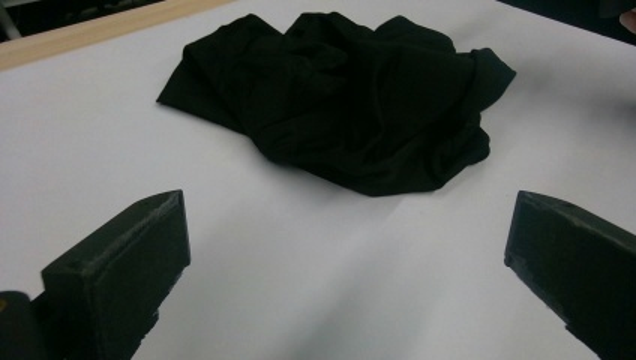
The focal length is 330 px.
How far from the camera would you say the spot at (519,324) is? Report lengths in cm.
Approx. 18 cm
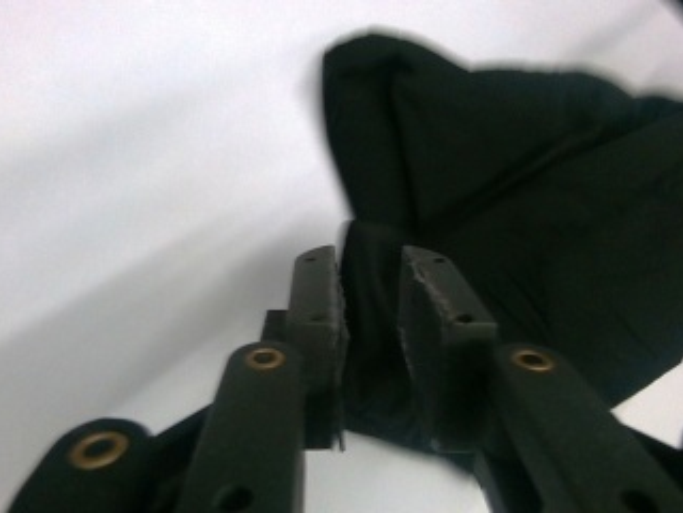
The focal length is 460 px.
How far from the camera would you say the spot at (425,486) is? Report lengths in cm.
Approx. 18 cm
